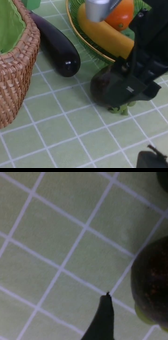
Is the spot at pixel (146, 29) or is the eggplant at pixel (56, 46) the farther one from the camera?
The eggplant at pixel (56, 46)
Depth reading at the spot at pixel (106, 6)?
31.1 centimetres
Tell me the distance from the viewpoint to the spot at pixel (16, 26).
35.6 centimetres
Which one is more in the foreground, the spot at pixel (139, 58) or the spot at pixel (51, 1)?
The spot at pixel (139, 58)
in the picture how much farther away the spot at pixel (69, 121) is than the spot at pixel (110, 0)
11.4 centimetres
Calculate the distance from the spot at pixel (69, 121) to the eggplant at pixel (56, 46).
11.9 centimetres
